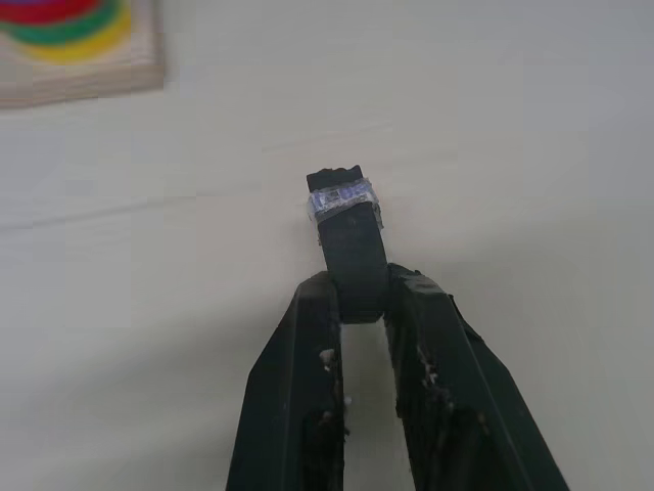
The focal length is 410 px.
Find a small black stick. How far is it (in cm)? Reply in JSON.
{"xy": [346, 230], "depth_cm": 9.5}
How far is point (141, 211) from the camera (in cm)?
15.4
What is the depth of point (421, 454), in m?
0.069
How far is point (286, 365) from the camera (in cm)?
6.5
